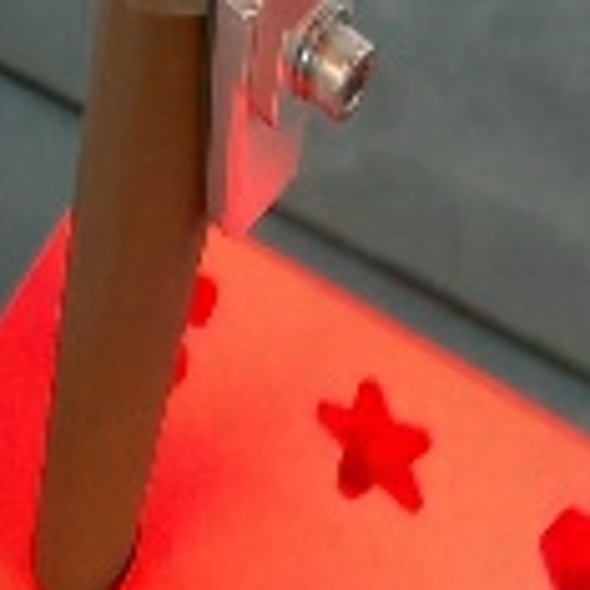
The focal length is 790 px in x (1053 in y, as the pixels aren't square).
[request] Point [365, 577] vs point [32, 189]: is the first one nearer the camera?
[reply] Yes.
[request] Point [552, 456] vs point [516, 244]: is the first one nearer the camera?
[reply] Yes.
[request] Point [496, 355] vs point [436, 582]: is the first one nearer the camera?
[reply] No.
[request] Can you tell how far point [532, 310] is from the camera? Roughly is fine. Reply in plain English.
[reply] Point [532, 310] sits 0.37 meters from the camera.
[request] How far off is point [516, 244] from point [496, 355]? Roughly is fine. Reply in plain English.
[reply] distance from point [496, 355] to point [516, 244] is roughly 0.04 meters
